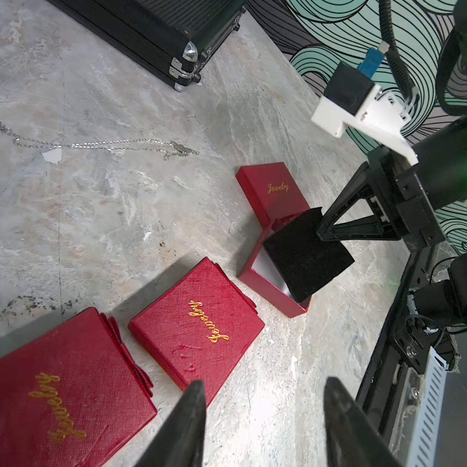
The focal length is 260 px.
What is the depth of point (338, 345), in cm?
33.2
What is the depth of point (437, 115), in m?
0.566
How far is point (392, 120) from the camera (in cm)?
21.1
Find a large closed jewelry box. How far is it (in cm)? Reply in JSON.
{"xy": [36, 392], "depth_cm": 15.5}
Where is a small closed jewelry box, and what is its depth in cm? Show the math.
Pixel: (196, 323)
Opposite edges: (163, 368), (245, 295)
Size in pixels = sqrt((245 - 163)^2 + (368 - 295)^2) = 110 px
Real size ≈ 8.9 cm
Depth = focal length * real size / size in pixels = 260 * 8.9 / 110 = 21.0 cm
